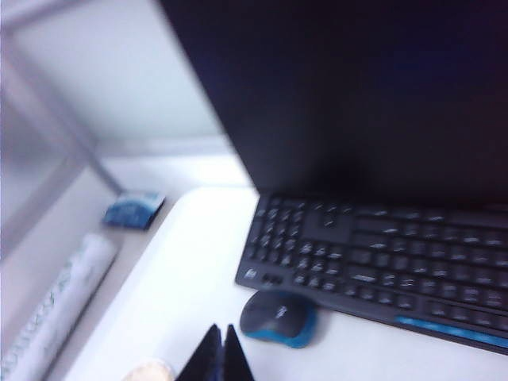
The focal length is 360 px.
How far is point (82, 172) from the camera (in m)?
0.75
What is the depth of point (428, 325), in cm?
35.5
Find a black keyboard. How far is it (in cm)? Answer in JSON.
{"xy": [382, 255], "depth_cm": 40.1}
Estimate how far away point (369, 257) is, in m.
0.41
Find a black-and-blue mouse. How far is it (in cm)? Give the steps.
Pixel: (279, 317)
Edge pixels: (242, 309), (315, 325)
Size in the image = √((315 − 242)² + (325 − 309)²) = 75 px
Physical size ≈ 9.0 cm
Depth = focal length × physical size / size in the image = 360 × 9.0 / 75 = 43.2 cm
